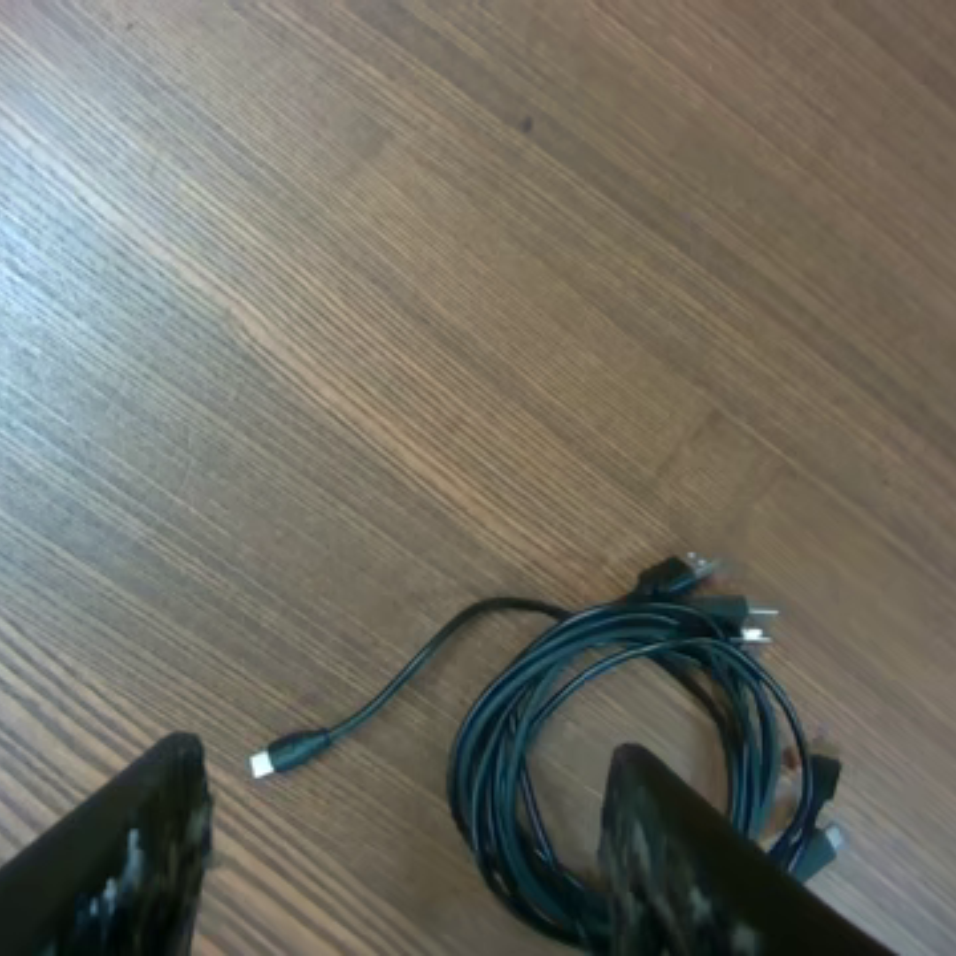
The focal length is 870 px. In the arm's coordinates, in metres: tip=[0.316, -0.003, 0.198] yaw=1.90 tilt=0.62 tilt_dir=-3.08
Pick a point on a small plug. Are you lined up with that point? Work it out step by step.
Small plug: pixel (266, 766)
Spot straight below the gripper: (296, 656)
Gap right in the picture ~ -0.009 m
Gap up in the picture ~ -0.036 m
Picture right, in the arm's axes = (cos(yaw), sin(yaw)) = (cos(1.90), sin(1.90)) = (-0.323, 0.946)
Picture up, in the arm's axes = (-sin(yaw), cos(yaw)) = (-0.946, -0.323)
Move = gap right * picture right + gap up * picture up = -0.009 * (-0.323, 0.946) + (-0.036) * (-0.946, -0.323) = (0.037, 0.003) m
New position = tip + move = (0.316, -0.003) + (0.037, 0.003) = (0.353, 0.000) m
Length of the move = sqrt(0.037**2 + 0.003**2) = 0.037 m
Lined up (within 0.02 m)? 0.037 >= 0.02, so no
